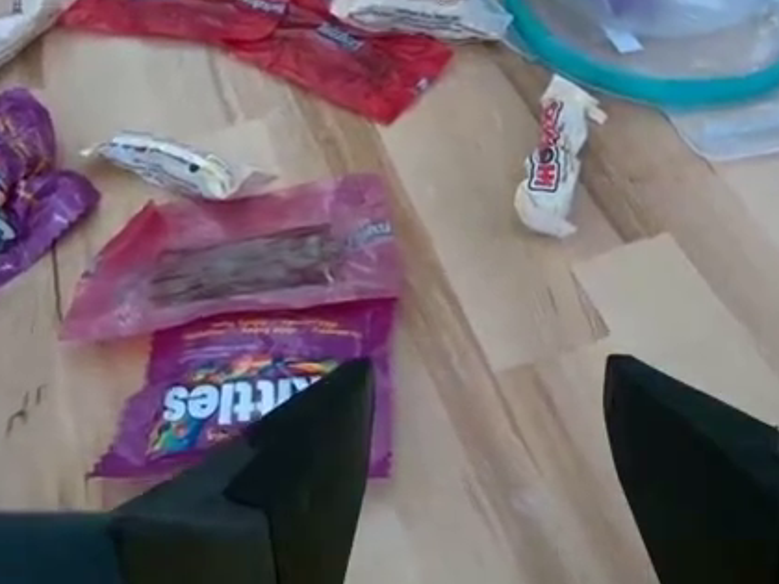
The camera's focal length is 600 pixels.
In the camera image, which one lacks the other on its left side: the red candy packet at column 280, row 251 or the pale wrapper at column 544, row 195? The red candy packet.
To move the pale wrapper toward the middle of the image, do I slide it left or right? Left.
